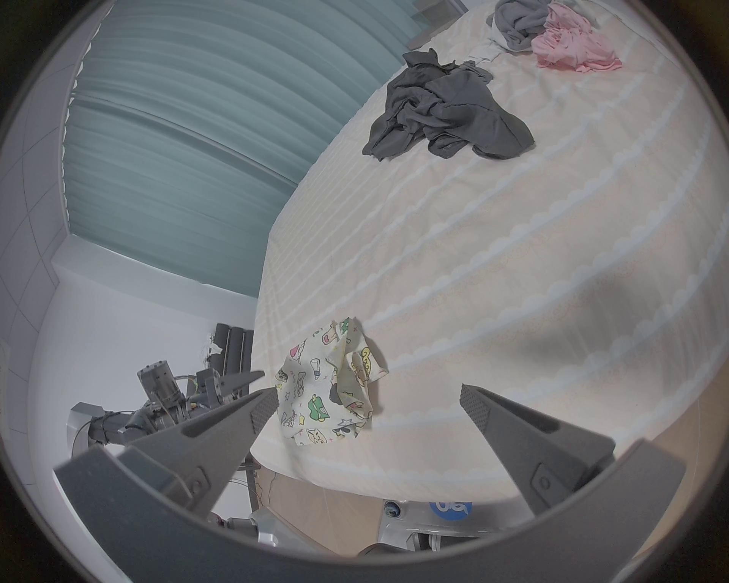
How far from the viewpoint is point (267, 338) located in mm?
698

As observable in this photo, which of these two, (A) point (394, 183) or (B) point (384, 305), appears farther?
(A) point (394, 183)

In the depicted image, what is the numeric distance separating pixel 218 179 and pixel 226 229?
0.506m

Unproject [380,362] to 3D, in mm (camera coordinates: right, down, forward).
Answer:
(24, 107, 288)

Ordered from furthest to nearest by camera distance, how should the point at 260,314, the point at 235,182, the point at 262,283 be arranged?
the point at 235,182, the point at 262,283, the point at 260,314

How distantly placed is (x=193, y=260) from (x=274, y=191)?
1.266m

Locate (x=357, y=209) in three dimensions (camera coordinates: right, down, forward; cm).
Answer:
(-1.7, -20.9, 47.8)

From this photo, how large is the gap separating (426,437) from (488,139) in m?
0.391

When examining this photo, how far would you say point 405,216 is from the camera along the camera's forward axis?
1.107ft

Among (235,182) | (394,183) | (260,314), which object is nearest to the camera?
(394,183)

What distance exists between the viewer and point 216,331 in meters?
1.889

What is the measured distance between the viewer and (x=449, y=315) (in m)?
0.230

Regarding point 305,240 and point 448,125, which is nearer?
point 448,125

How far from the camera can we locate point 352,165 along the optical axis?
60.8 centimetres

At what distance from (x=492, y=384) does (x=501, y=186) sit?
0.806ft

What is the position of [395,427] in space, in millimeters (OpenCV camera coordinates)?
(42, 182, 232)

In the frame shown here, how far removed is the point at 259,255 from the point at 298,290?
5.548 feet

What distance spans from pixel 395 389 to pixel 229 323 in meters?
2.490

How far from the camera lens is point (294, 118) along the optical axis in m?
1.021

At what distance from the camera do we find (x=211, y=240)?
5.327ft

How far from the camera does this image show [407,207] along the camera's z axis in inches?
13.32

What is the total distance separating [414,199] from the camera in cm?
33.2

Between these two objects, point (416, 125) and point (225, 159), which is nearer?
point (416, 125)
